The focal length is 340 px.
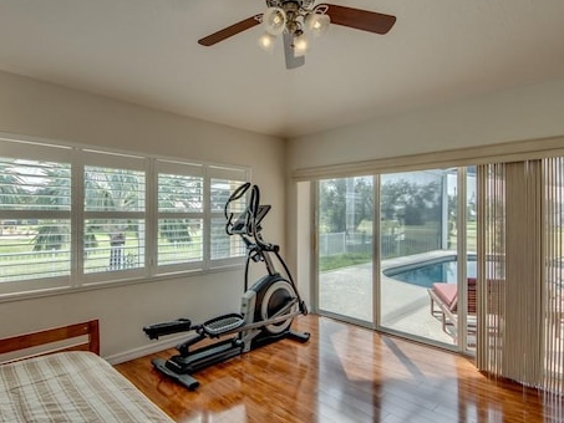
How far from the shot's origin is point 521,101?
305 centimetres

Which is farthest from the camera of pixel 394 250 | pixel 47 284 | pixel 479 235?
pixel 394 250

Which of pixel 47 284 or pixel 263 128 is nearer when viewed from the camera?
pixel 47 284

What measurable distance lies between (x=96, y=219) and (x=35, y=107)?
1046 mm

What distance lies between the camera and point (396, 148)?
12.5 feet

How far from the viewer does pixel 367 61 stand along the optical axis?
2543mm

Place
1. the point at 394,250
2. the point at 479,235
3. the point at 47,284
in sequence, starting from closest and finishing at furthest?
the point at 47,284, the point at 479,235, the point at 394,250

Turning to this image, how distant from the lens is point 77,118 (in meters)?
2.88

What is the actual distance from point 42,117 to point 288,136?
2.96 meters

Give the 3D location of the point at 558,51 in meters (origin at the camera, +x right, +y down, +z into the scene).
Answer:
(1.86, -1.08, 2.45)

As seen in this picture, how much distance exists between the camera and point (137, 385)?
271cm

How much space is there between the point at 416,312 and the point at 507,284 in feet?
3.69

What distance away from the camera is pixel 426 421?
2.39 m

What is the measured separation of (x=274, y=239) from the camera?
4.75 metres

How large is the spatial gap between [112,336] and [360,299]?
2.89m

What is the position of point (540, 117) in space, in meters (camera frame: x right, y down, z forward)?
(2.11, -0.77, 2.96)

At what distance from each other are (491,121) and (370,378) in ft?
8.23

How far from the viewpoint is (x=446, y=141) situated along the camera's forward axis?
11.4 ft

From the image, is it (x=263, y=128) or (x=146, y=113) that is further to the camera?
(x=263, y=128)

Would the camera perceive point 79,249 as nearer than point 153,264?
Yes

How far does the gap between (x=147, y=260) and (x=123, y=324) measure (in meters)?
0.63

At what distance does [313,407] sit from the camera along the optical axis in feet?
8.16

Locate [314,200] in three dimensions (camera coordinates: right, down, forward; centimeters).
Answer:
(44, -15, 489)
